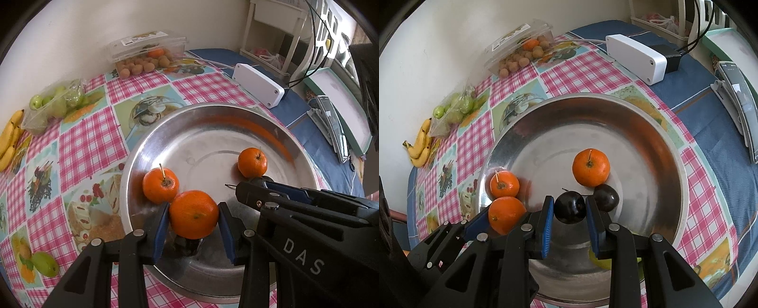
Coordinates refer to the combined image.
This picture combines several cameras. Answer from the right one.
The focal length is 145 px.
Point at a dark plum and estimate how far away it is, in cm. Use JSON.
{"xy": [569, 207], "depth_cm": 10.7}
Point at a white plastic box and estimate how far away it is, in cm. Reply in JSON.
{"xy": [636, 58], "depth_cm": 15.4}
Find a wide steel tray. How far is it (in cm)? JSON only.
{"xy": [658, 132], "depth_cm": 11.4}
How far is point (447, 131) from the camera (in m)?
0.297
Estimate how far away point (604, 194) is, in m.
0.126
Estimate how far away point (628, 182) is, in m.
0.140
